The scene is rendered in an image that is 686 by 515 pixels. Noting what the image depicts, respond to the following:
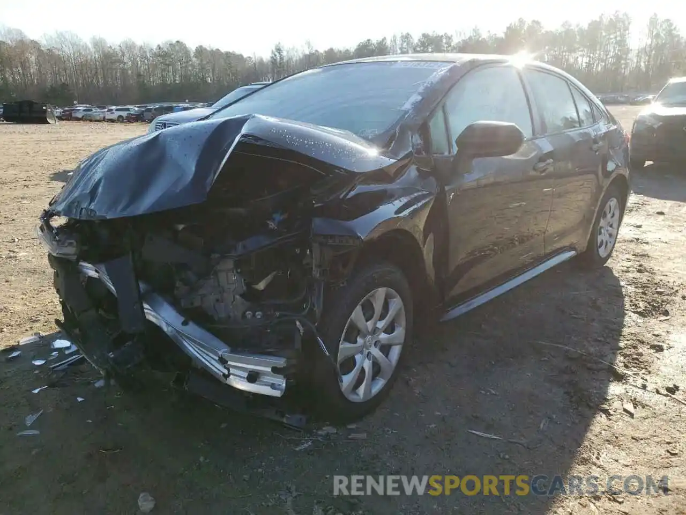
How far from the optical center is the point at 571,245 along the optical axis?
4.56 m

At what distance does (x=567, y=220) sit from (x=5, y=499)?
157 inches

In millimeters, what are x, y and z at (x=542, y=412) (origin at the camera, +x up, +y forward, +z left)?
(-833, 2922, -1068)

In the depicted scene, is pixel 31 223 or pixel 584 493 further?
pixel 31 223

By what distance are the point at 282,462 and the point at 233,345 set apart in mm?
623

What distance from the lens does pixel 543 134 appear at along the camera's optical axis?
3.90 metres

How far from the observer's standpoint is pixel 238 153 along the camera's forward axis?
7.80 feet

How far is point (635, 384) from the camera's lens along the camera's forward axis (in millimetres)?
3209

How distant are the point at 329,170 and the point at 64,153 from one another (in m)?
14.3

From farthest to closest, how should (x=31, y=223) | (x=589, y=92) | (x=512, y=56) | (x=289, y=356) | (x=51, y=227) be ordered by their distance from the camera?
(x=31, y=223) → (x=589, y=92) → (x=512, y=56) → (x=51, y=227) → (x=289, y=356)

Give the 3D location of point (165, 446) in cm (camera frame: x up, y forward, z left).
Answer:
(-88, 255, 83)

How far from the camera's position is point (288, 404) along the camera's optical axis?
2592 millimetres

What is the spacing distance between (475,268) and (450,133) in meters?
0.84

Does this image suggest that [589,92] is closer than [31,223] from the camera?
Yes

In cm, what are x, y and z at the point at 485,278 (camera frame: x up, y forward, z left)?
(-14, 352, -92)

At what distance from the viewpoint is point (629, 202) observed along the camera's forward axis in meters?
8.27

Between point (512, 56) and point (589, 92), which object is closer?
point (512, 56)

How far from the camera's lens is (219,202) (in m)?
2.46

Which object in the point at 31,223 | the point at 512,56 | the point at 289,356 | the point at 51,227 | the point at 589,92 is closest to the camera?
the point at 289,356

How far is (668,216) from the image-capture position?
7.27m

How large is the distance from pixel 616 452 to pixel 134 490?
2213 mm

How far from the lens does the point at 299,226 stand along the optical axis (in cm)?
240

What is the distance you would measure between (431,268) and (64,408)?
2058 millimetres
